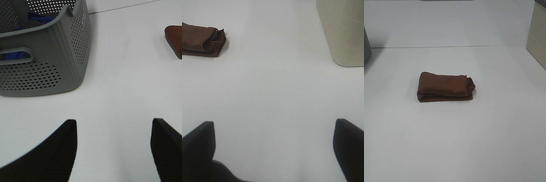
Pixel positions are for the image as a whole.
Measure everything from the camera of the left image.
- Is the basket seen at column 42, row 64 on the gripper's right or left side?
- left
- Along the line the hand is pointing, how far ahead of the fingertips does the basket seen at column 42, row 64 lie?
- 27 cm
